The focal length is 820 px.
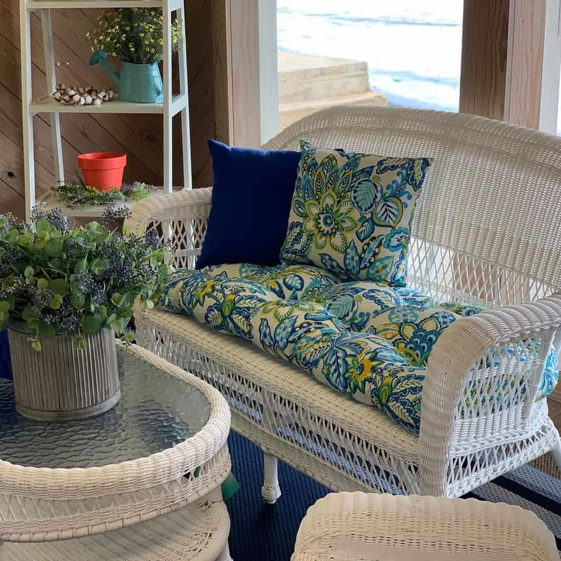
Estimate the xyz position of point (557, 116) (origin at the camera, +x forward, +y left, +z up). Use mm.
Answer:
(2408, -816, 481)

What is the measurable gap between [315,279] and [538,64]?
2.96 ft

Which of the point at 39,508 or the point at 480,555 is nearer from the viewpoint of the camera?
the point at 480,555

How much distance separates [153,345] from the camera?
7.33 ft

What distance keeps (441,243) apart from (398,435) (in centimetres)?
76

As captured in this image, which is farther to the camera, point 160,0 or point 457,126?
point 160,0

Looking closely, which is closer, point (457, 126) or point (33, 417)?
point (33, 417)

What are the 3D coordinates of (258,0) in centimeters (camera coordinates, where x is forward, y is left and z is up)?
(331, 9, 113)

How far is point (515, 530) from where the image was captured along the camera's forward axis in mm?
1127

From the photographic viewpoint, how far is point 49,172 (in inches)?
143

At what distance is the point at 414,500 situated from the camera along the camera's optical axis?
3.85 ft

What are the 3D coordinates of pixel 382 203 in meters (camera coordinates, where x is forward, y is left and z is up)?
(2.08, -0.26, 0.20)

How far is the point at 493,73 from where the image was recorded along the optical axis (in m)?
2.32

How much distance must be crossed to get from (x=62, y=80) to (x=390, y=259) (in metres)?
2.06

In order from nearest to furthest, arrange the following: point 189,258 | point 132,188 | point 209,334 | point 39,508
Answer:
point 39,508 < point 209,334 < point 189,258 < point 132,188

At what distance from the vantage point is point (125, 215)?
1682 millimetres

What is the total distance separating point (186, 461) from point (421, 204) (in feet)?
3.66

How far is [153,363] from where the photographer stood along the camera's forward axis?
5.82 ft

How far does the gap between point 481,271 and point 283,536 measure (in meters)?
0.89

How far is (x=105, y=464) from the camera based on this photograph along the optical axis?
1.40 metres

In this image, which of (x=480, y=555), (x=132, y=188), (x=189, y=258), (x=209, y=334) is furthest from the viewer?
(x=132, y=188)

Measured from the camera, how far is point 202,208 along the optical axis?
2473 millimetres

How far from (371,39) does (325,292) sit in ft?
4.16
